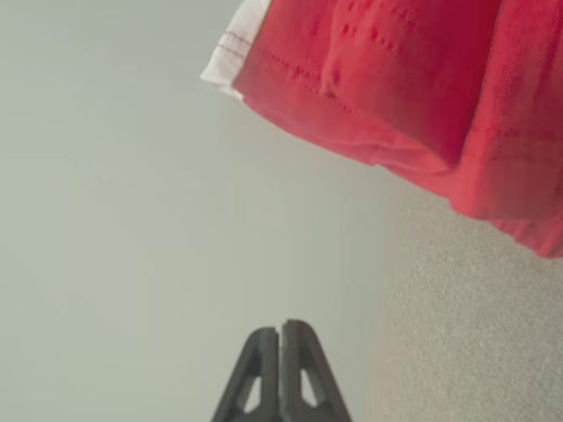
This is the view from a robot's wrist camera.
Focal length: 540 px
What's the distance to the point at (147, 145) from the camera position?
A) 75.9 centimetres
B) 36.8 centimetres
A)
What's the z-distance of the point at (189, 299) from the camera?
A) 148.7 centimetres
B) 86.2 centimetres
B)
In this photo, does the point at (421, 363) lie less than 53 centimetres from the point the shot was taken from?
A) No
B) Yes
B)
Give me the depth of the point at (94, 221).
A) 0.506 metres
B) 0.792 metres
B)
